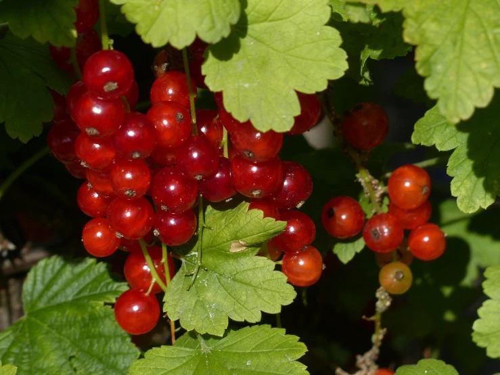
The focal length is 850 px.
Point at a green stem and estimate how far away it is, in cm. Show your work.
Pixel: (151, 265)
Endpoints: (139, 239), (165, 292)
Apparent size = sqrt((165 - 139)^2 + (292 - 239)^2) = 59 px
Real size ≈ 1.2 cm
Distance from the camera = focal length * real size / apparent size = 850 * 1.2 / 59 = 17.3 cm
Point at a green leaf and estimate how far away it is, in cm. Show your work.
Pixel: (229, 274)
Endpoints: (190, 329), (267, 217)
Apparent size = sqrt((267 - 190)^2 + (329 - 217)^2) = 136 px
Real size ≈ 2.6 cm
Distance from the camera = focal length * real size / apparent size = 850 * 2.6 / 136 = 16.2 cm
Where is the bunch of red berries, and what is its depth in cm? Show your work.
Pixel: (400, 207)
Endpoints: (358, 104), (409, 287)
Apparent size = sqrt((409 - 358)^2 + (287 - 104)^2) = 190 px
Real size ≈ 4.1 cm
Distance from the camera = focal length * real size / apparent size = 850 * 4.1 / 190 = 18.3 cm
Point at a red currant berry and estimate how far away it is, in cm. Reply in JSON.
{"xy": [256, 177], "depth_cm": 15.5}
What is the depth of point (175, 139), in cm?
15.5
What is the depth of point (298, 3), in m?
0.16
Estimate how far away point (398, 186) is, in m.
0.18
